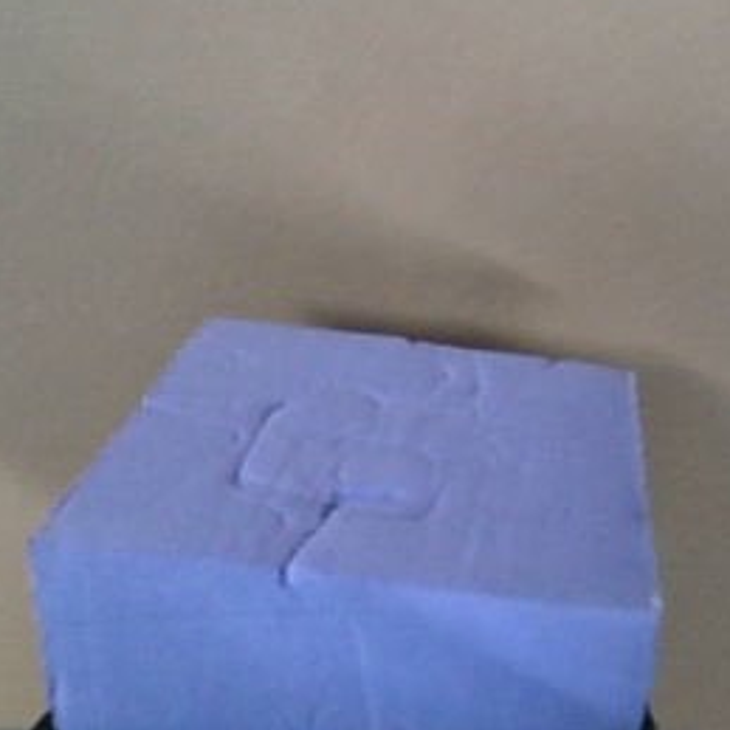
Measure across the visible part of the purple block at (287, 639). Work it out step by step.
True span ≈ 6.1 cm
Opposite edges: (43, 639), (655, 639)
Span in the image = 655 - 43 = 612 px
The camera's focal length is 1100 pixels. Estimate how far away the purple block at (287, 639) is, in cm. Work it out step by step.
Depth = focal length × true span / span in the image = 1100 × 6.1 / 612 = 11.0 cm
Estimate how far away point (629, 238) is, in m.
0.18
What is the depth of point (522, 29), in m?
0.17
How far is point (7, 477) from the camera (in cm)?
20.9
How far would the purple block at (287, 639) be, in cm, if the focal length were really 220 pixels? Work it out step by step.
Depth = focal length × true span / span in the image = 220 × 6.1 / 612 = 2.2 cm
